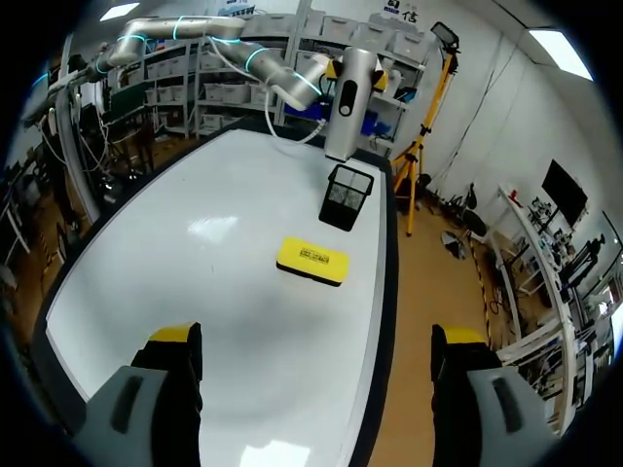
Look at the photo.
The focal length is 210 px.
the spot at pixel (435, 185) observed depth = 227.4cm
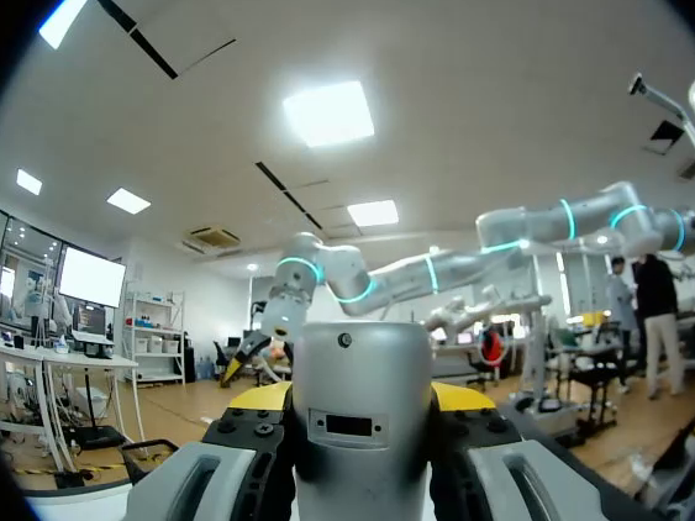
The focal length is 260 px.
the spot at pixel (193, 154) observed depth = 210.5cm
